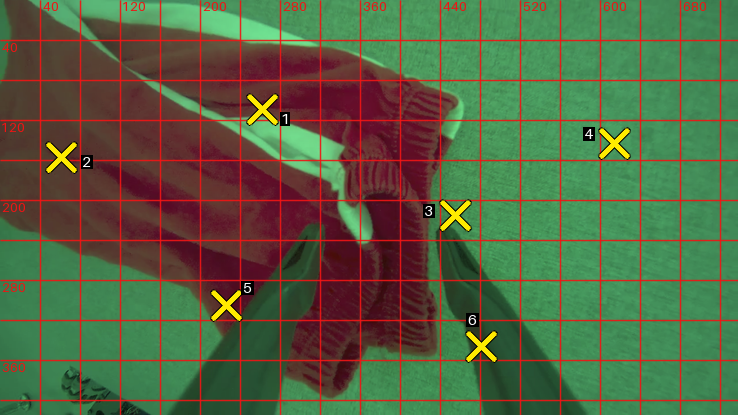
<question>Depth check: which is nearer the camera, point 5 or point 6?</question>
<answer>Point 6, by the look of it.</answer>
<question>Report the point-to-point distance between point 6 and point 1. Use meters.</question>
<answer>About 0.124 m, straight-line.</answer>
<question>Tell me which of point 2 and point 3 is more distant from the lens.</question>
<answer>Farther: point 2</answer>
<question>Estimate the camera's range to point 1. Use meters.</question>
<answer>0.129 m or so.</answer>
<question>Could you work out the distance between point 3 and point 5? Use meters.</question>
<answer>Estimated: 0.113 m.</answer>
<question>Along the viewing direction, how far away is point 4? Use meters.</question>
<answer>0.113 m or so.</answer>
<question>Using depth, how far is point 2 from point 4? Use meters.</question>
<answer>That's roughly 0.275 m.</answer>
